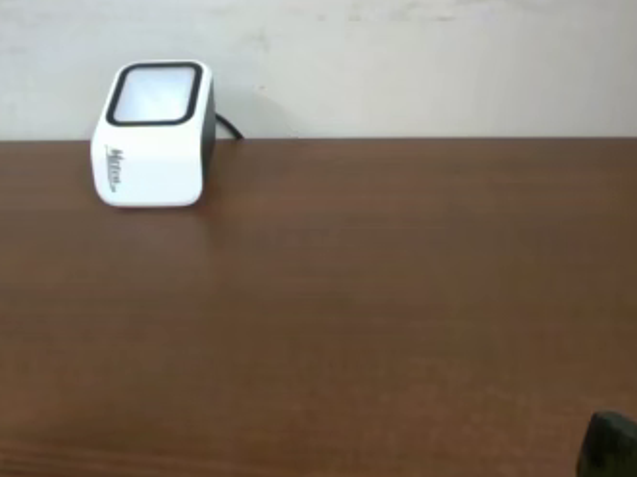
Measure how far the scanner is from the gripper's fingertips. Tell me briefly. Measured at the fingertips, my distance to the scanner is 422 mm.
